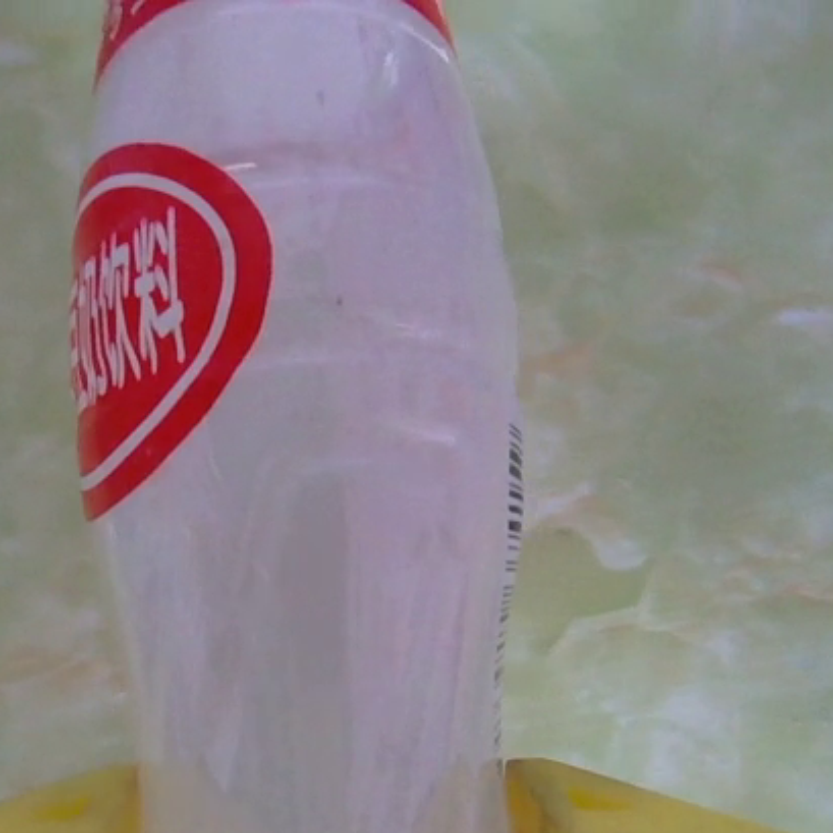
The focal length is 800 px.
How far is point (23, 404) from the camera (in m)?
0.225
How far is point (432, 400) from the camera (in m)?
0.090
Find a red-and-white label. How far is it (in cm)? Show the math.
Position in the image: (174, 239)
Edges: (161, 463), (179, 147)
Size in the image = √((179 − 161)² + (463 − 147)²) = 317 px
True size ≈ 3.8 cm
Distance = focal length × true size ÷ size in the image = 800 × 3.8 ÷ 317 = 9.6 cm
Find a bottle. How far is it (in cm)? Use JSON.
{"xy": [292, 330], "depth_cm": 8.8}
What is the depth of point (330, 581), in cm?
8.2
